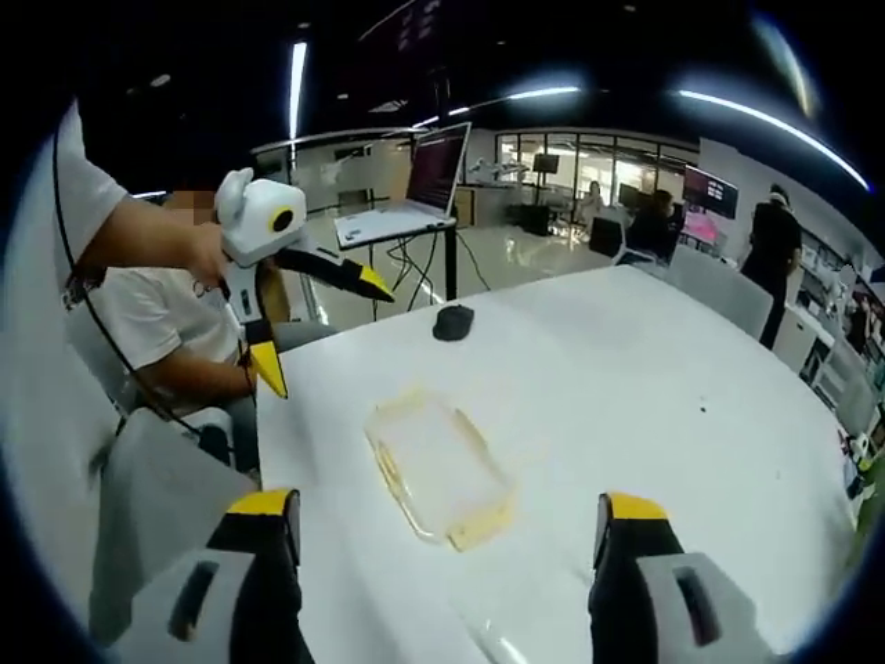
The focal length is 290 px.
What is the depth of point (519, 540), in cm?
22.4
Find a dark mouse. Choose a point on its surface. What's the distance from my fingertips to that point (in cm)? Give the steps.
Where the fingertips would meet: pixel (468, 472), depth: about 12.8 cm
Dark mouse: pixel (454, 320), depth: about 49.4 cm
Forward = object depth - fingertip depth = 49.4 - 12.8 = 36.6 cm
Right of the fingertips: about 0.6 cm
Down from the fingertips: about -11.1 cm
Total distance = sqrt(forward^2 + right^2 + down^2) = sqrt(36.6^2 + 0.6^2 + (-11.1)^2) = 38.3 cm
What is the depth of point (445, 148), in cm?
58.4
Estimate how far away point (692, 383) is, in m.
0.383
